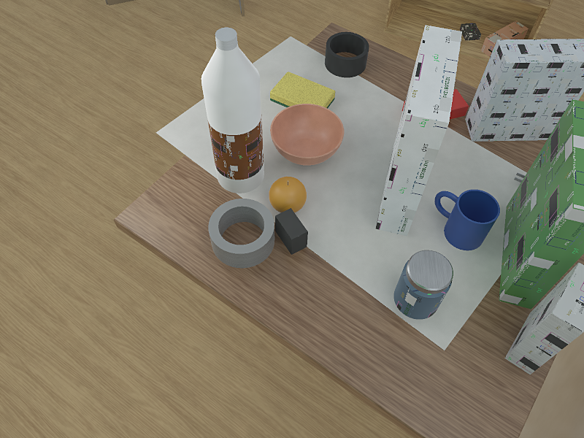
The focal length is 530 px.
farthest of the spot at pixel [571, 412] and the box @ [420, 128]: The spot at pixel [571, 412]
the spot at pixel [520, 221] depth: 0.847 m
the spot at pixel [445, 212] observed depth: 0.921 m
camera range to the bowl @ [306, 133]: 1.043 m
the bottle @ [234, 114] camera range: 0.802 m
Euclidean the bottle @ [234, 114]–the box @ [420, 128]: 0.278 m
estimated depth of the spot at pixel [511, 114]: 0.988 m
